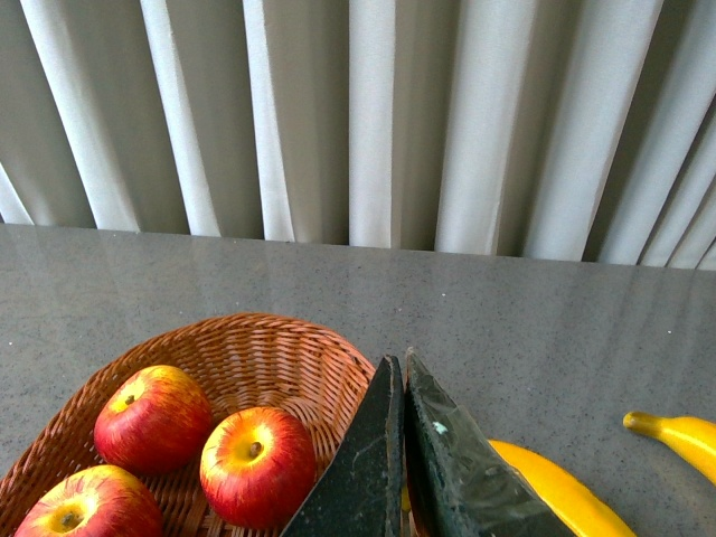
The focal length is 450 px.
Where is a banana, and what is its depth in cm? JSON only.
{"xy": [573, 502], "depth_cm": 29.2}
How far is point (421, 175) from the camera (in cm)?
61.9
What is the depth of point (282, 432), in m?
0.274
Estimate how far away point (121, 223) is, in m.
0.705
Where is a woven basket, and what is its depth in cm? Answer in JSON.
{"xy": [250, 358], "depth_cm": 40.1}
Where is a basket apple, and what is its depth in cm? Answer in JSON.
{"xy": [257, 470], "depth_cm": 26.0}
